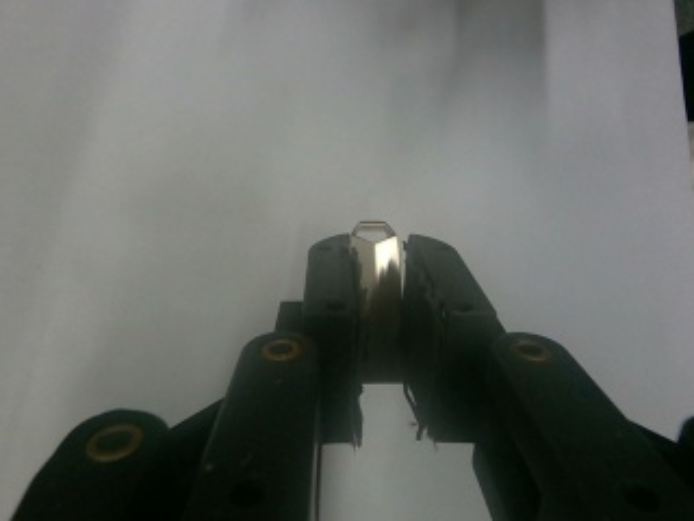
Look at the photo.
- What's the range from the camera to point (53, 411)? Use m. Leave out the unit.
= 0.142
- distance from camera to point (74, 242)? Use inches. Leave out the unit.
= 6.2
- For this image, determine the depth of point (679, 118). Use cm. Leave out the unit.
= 19.0
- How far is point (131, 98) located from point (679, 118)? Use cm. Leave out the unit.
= 21.6
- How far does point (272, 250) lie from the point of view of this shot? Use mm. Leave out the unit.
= 162
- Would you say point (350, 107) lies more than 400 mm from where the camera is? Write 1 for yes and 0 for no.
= 0
